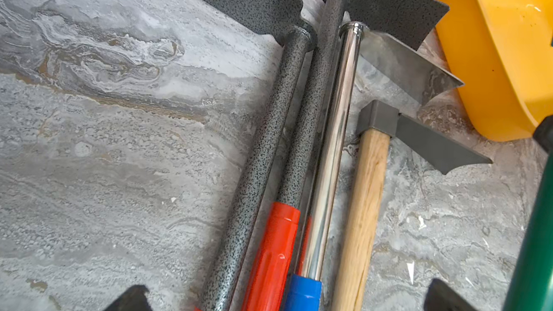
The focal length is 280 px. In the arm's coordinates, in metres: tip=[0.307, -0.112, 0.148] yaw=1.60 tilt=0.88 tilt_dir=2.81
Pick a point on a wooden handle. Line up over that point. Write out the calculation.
Wooden handle: at (375, 142)
Spot straight below the gripper: (223, 266)
Offset right in the image ≈ 0.136 m
Offset up in the image ≈ 0.095 m
Image right, in the arm's axes = (cos(yaw), sin(yaw)) = (cos(1.60), sin(1.60)) = (-0.029, 1.000)
Image up, in the arm's axes = (-sin(yaw), cos(yaw)) = (-1.000, -0.029)
Move = offset right × image right + offset up × image up = 0.136 × (-0.029, 1.000) + 0.095 × (-1.000, -0.029) = (-0.099, 0.133) m
Target = tip + move = (0.307, -0.112) + (-0.099, 0.133) = (0.208, 0.021) m
Length of the move = √((-0.099)² + 0.133²) = 0.166 m
Lined up before the move (within 0.02 m)? 0.166 ≥ 0.02, so no
